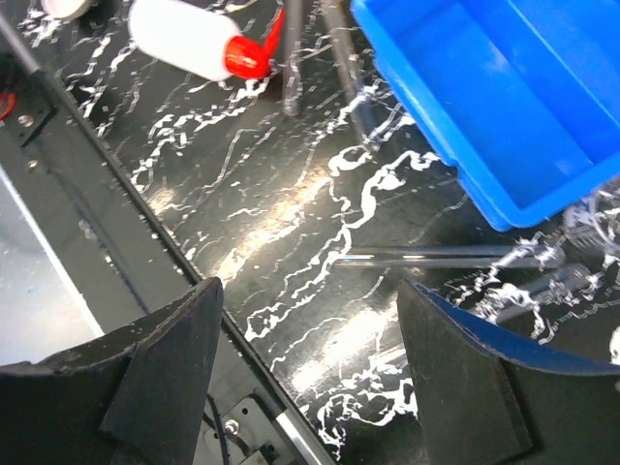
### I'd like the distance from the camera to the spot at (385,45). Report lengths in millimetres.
~259 millimetres

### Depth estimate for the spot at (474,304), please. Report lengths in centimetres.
~31 centimetres

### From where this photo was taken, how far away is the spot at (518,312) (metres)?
~0.30 metres

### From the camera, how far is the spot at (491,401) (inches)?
~3 inches

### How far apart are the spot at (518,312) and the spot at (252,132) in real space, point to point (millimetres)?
~290 millimetres

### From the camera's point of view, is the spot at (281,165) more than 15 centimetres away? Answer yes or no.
yes

